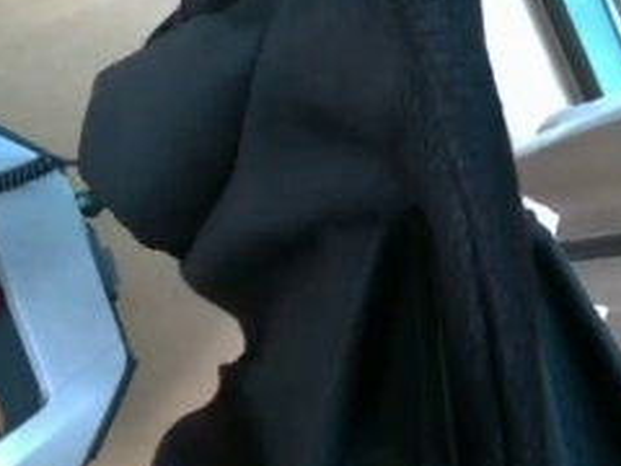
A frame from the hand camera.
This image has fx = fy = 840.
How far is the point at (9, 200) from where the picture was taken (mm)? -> The point at (9, 200) sits about 947 millimeters away.
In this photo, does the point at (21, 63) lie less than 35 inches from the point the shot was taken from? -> no
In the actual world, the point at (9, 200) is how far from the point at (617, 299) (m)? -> ~0.838 meters
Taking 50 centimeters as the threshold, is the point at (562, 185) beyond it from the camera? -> yes
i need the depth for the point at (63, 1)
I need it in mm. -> Somewhere near 1211 millimeters.
